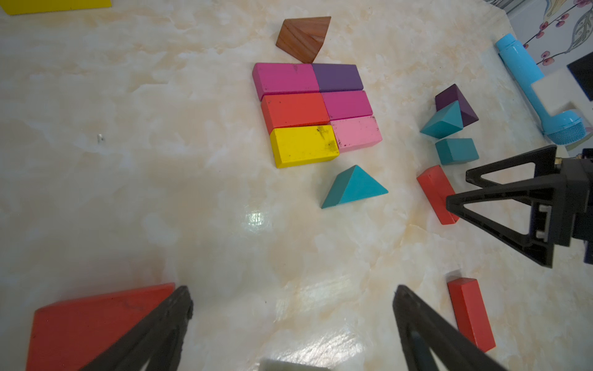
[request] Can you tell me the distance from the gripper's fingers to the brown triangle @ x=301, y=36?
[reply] I'd put it at 210 mm.
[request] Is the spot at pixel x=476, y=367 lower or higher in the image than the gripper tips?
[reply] In the image, the spot at pixel x=476, y=367 appears lower than the gripper tips.
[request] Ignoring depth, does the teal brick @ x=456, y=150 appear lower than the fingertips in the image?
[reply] No.
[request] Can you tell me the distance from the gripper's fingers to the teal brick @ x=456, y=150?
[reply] I'd put it at 286 mm.
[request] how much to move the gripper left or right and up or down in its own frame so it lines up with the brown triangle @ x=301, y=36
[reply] It's 8 mm right and 113 mm up.
